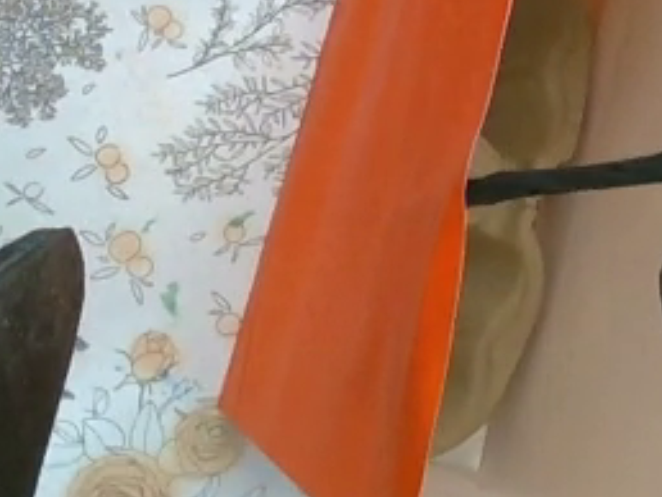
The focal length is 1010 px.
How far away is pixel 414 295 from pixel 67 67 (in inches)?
10.91

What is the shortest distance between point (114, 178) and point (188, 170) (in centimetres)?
2.9

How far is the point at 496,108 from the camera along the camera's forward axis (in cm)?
40.2

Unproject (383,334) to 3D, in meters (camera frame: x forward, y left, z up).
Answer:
(0.180, -0.010, -0.015)

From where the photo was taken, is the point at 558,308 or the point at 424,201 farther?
the point at 558,308

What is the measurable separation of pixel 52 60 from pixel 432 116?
26.4cm

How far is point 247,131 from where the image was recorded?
41.5cm

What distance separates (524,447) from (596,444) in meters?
0.05

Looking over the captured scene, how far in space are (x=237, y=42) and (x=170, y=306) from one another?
0.11 meters

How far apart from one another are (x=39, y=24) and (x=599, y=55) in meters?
0.23

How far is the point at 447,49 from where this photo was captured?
178 mm

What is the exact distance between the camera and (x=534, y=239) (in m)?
0.38

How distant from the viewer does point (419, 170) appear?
0.18 meters

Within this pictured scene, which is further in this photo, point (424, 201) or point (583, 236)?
point (583, 236)

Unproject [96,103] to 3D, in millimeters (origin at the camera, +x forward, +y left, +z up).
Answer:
(405, 94, 58)

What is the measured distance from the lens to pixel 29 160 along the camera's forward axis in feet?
1.31

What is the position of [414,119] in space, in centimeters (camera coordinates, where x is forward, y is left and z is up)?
(19.1, -1.6, 2.5)

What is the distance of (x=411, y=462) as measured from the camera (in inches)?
5.95

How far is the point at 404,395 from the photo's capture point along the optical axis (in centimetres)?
16.1

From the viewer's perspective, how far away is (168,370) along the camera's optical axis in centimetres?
40.5
